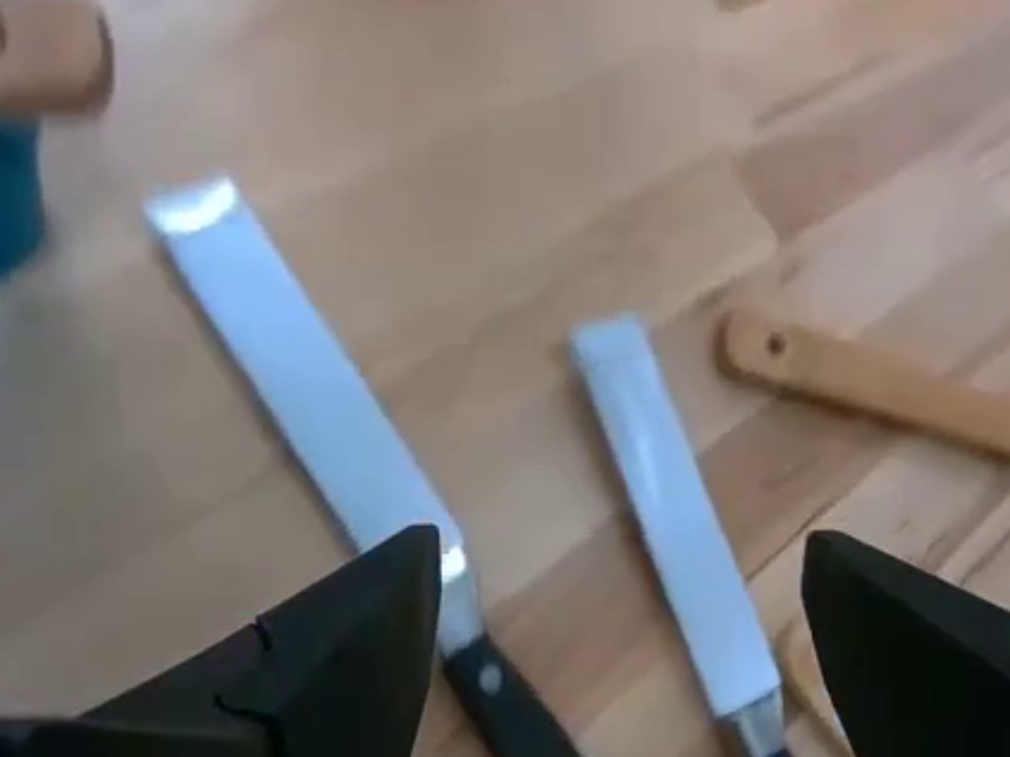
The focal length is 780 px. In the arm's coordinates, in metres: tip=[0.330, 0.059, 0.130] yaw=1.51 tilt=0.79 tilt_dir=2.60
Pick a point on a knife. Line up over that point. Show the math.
Knife: pixel (700, 581)
Where the gripper would land: (404, 638)
Offset right in the picture: about 0.090 m
Offset up in the picture: about 0.020 m
Picture right, in the arm's axes = (cos(yaw), sin(yaw)) = (cos(1.51), sin(1.51)) = (0.061, 0.998)
Picture up, in the arm's axes = (-sin(yaw), cos(yaw)) = (-0.998, 0.061)
Move = offset right * picture right + offset up * picture up = 0.090 * (0.061, 0.998) + 0.020 * (-0.998, 0.061) = (-0.014, 0.091) m
New position = tip + move = (0.330, 0.059) + (-0.014, 0.091) = (0.316, 0.150) m
Length of the move = sqrt((-0.014)^2 + 0.091^2) = 0.092 m
Lined up already (within 0.02 m)? 0.092 >= 0.02, so no
